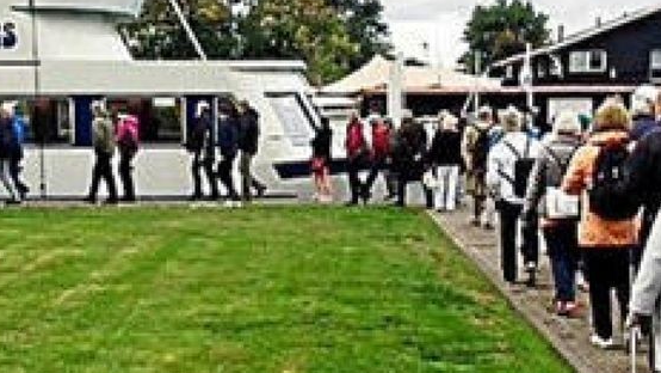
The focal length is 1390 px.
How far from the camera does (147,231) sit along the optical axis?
19.1 metres

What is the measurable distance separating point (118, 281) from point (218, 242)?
4.01m

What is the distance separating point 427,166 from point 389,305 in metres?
12.3

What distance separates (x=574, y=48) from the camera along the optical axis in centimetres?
6458

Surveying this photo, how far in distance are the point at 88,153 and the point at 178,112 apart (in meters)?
1.78

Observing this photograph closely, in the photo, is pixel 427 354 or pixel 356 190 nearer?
pixel 427 354

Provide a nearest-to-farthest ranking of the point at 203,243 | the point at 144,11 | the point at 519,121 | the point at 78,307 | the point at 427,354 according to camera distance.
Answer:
the point at 427,354 < the point at 78,307 < the point at 519,121 < the point at 203,243 < the point at 144,11

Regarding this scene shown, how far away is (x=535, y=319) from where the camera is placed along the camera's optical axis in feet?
38.2

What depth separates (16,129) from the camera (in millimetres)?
23870

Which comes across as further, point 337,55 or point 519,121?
point 337,55

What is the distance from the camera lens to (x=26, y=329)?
1079 cm

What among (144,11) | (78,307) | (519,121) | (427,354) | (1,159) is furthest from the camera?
(144,11)

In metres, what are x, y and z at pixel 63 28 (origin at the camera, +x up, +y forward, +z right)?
(2.91, 25.46, -4.91)

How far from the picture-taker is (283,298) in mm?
12453

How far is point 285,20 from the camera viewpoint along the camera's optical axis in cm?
6464

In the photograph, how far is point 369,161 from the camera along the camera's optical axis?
25.5m

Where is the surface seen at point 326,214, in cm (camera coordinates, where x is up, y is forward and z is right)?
(-45, 2247, -7)

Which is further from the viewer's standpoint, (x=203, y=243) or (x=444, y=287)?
(x=203, y=243)

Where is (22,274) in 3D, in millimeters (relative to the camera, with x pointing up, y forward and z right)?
(-903, 14348, -3182)

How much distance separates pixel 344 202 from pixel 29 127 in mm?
5907

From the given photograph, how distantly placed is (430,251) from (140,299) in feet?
17.4

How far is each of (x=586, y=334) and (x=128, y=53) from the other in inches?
714

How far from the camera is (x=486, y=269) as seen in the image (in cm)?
1517
